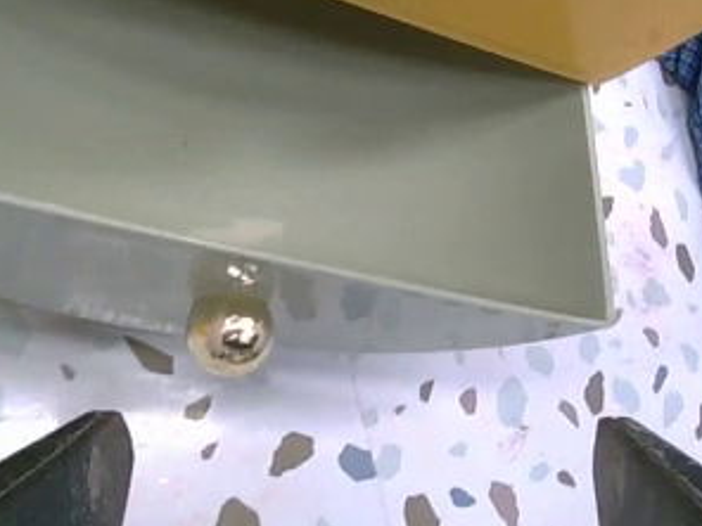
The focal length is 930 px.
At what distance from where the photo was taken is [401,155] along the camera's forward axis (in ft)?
1.05

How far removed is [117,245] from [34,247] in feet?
0.06

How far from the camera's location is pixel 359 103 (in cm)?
32.3

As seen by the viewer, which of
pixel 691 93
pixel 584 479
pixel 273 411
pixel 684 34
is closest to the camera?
pixel 684 34

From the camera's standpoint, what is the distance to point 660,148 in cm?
47.6

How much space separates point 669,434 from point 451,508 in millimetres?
135

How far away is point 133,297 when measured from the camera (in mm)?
238

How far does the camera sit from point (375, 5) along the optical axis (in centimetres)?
24.7

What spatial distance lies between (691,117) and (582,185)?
0.24 m

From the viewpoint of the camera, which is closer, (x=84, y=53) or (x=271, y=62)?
(x=84, y=53)

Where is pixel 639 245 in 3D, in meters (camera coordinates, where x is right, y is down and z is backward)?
(0.140, -0.009, -0.442)

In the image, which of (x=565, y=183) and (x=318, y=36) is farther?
(x=318, y=36)

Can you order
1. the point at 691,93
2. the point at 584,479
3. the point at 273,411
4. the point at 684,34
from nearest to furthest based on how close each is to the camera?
the point at 684,34, the point at 273,411, the point at 584,479, the point at 691,93

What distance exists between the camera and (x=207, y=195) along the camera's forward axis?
0.985 ft

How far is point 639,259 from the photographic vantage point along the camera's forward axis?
0.44 metres

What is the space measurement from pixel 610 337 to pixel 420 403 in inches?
4.55

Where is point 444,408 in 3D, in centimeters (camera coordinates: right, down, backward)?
(3.6, 5.5, -34.8)

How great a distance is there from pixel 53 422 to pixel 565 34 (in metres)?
0.19

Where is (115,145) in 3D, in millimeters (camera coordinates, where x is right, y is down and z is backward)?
(-71, -35, -284)

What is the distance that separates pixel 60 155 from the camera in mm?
272

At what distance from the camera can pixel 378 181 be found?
0.32 m

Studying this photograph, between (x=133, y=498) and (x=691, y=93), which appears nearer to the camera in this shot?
(x=133, y=498)

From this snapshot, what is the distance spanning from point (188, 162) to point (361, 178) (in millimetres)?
59
